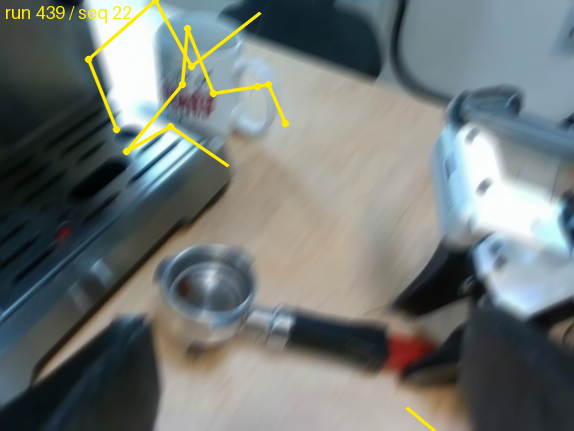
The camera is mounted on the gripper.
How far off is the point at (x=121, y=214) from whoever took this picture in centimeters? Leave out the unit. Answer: 38.6
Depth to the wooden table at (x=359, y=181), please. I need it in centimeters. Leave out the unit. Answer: 53.2
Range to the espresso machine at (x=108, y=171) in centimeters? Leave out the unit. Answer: 42.3
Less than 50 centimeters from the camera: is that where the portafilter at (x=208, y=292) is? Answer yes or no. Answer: Yes.
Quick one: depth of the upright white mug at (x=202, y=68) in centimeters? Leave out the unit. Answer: 48.4
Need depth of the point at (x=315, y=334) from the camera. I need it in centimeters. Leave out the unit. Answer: 36.4
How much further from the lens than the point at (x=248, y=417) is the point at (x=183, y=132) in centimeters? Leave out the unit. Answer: 10.9
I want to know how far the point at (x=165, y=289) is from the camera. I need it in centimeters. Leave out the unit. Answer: 32.8
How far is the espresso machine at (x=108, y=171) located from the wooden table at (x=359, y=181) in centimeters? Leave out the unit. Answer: 23.6
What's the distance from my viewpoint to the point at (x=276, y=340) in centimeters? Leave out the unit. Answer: 36.6
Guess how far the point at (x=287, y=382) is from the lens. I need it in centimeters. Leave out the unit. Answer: 37.1
